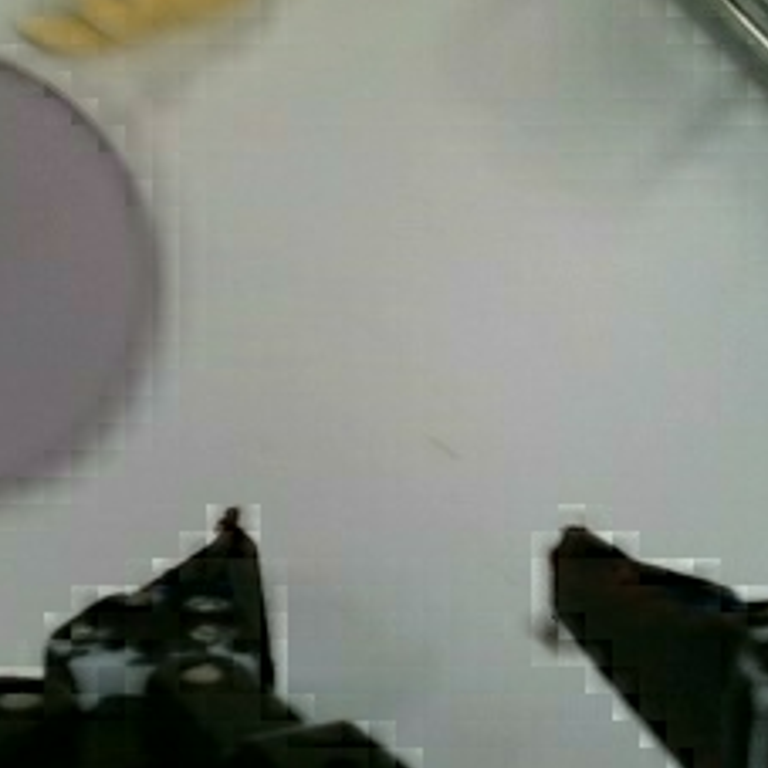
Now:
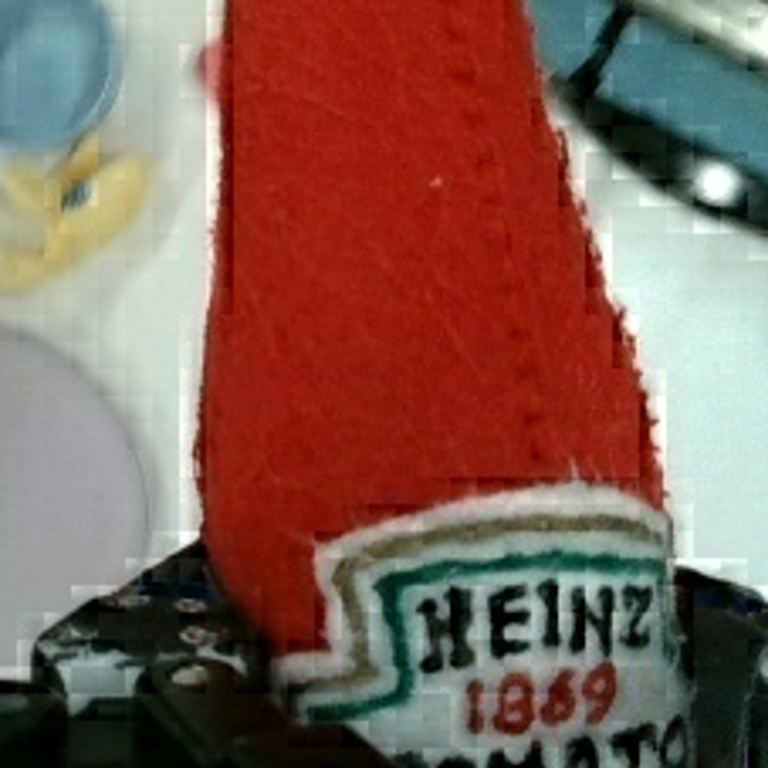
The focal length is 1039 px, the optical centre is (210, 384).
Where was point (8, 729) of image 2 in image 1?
on the gripper
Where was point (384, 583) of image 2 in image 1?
out of view
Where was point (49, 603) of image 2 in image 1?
hidden
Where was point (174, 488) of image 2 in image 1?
hidden
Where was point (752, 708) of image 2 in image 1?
on the gripper
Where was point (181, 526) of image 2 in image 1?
hidden
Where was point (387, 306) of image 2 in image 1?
out of view
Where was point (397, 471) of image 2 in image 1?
out of view
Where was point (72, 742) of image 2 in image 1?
on the gripper
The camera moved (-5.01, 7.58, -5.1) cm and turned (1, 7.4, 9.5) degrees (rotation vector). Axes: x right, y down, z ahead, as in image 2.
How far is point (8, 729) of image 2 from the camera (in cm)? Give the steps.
In image 1: it moves with the camera, so can't triangulate
Estimated depth ≈ 9.8 cm
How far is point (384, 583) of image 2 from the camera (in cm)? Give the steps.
In image 1: out of view, so can't triangulate
Estimated depth ≈ 15.6 cm
